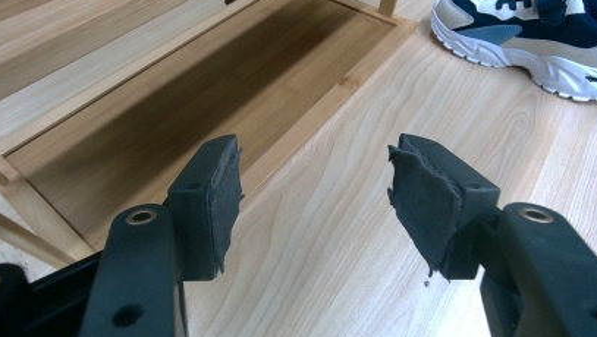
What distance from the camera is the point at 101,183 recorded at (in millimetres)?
275

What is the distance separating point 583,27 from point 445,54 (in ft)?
0.427

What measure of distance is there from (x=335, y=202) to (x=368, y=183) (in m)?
0.038

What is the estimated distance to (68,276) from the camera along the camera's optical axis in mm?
66

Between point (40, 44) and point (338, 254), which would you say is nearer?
point (40, 44)

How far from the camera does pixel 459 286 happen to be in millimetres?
243

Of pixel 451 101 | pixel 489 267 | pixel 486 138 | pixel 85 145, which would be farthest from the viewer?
pixel 451 101

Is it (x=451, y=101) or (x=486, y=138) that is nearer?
(x=486, y=138)

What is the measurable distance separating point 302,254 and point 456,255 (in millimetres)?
179

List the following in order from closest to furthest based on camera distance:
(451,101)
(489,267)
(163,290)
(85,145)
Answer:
(163,290) < (489,267) < (85,145) < (451,101)

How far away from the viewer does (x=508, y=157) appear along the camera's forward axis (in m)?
0.314

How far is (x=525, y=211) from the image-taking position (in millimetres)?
72

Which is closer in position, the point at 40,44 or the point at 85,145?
the point at 40,44

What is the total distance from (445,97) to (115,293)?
1.239 ft

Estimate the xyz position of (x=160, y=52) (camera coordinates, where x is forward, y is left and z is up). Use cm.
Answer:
(37.8, 16.6, 14.1)

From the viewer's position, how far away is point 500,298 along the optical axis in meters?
0.069

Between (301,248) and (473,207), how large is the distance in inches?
7.47

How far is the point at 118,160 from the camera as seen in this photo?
0.949 feet

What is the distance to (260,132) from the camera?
313 millimetres

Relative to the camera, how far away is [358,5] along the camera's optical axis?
0.444 metres

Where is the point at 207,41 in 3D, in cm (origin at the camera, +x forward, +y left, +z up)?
(39.2, 11.3, 15.8)

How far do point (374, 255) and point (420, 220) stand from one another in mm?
170

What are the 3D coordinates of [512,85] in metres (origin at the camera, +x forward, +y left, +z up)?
(0.375, -0.254, 0.098)
